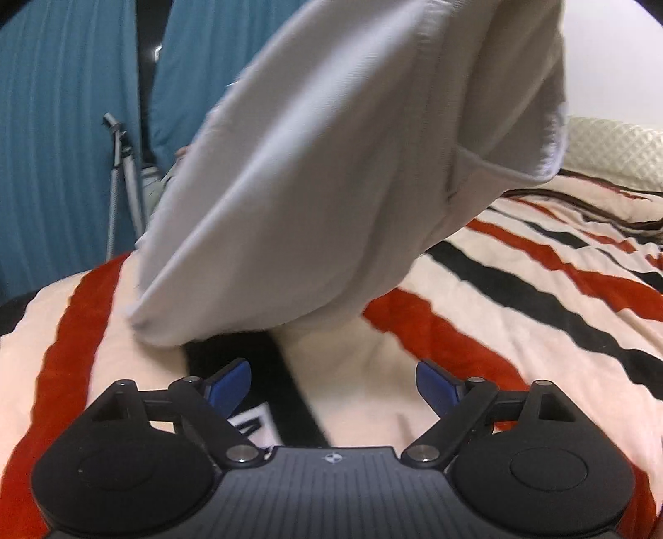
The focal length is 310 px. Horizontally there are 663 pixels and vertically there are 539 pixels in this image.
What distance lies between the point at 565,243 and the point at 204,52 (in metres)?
1.83

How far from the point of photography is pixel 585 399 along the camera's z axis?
0.669 feet

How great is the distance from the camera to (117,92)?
1.06 meters

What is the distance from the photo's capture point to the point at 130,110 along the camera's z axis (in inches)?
45.11

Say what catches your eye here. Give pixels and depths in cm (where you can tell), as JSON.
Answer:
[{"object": "striped blanket", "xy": [518, 299], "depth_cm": 39.6}, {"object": "grey stand", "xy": [120, 174], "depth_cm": 108.7}, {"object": "white garment", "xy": [323, 174]}]

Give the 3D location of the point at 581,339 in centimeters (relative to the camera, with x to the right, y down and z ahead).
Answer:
(30.1, 5.9, 28.8)

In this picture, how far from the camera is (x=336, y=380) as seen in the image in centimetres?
23.1

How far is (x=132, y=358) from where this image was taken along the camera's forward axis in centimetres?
26.7

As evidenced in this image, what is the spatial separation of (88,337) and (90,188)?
1.40 metres

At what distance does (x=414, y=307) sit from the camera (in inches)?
14.31

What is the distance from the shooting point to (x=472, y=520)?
4.3 centimetres

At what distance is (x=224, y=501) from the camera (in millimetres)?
47

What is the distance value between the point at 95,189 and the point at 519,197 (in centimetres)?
195.4

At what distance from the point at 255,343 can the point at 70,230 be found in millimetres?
1628

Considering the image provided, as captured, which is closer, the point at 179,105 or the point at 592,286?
the point at 592,286

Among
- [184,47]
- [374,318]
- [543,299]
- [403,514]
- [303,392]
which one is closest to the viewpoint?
[403,514]

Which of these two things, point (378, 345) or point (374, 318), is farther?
point (374, 318)

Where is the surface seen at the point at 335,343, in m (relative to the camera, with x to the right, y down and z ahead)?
(0.001, 0.046, 0.274)
